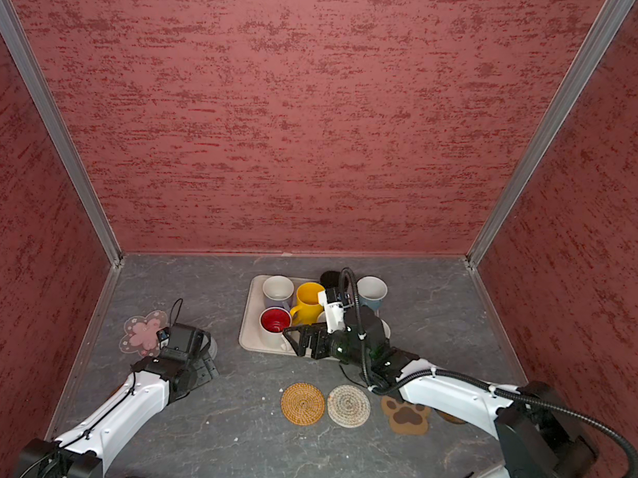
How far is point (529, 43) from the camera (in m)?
0.788
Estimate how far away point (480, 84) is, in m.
0.850
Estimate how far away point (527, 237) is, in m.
1.018
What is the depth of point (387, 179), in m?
1.035
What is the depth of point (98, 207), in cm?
112.4
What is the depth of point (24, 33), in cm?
78.3
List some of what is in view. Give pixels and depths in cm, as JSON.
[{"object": "brown woven rattan coaster", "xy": [303, 404], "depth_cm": 91.8}]
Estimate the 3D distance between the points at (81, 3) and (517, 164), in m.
1.082
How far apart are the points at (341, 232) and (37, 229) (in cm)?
82.9
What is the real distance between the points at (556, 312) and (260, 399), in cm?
74.9
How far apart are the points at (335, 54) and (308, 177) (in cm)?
30.4
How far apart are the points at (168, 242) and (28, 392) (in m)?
0.585
